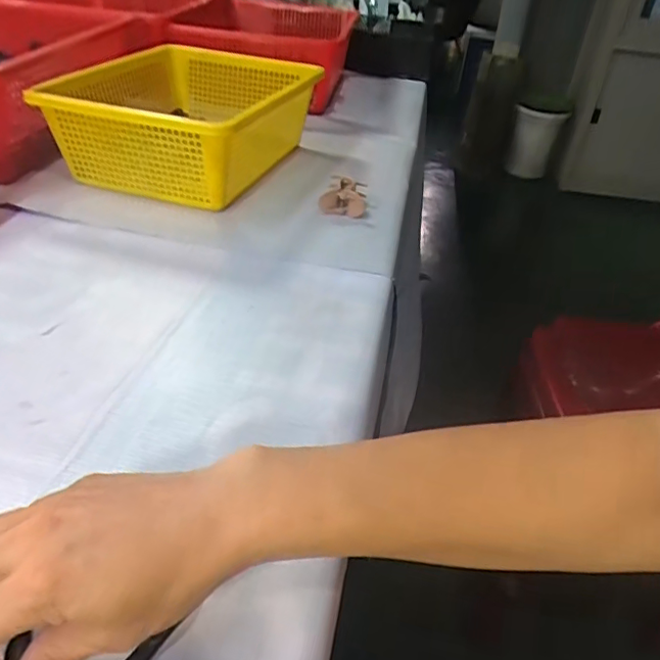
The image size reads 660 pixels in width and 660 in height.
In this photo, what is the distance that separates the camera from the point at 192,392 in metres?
0.394

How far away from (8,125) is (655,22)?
2382 mm

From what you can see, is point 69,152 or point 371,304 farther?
point 69,152

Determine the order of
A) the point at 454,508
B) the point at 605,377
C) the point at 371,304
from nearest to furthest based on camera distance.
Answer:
the point at 454,508 < the point at 371,304 < the point at 605,377

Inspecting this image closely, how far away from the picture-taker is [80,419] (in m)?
0.367

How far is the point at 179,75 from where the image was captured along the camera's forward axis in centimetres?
79.4

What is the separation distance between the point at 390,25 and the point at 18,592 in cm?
116.8

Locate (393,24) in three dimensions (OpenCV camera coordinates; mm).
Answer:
(125, -601, 1117)

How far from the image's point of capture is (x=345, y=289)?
1.643 feet

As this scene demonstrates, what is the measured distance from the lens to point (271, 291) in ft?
1.632

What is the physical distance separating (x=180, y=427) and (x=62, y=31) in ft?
2.415

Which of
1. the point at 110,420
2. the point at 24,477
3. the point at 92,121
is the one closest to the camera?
the point at 24,477

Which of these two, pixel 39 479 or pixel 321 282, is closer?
pixel 39 479

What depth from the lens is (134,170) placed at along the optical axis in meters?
0.606

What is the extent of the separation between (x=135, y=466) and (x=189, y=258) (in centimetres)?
24.2

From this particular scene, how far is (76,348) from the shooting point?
419 millimetres

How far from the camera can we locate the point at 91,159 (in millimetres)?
611

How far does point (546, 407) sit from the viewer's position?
0.906 meters

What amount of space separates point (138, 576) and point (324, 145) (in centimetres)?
68.0

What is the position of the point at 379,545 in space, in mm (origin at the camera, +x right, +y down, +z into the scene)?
(22, 96, 254)

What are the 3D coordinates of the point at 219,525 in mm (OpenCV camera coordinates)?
(-44, 77, 225)

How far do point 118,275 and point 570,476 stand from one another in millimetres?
402

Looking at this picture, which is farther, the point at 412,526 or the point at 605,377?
the point at 605,377
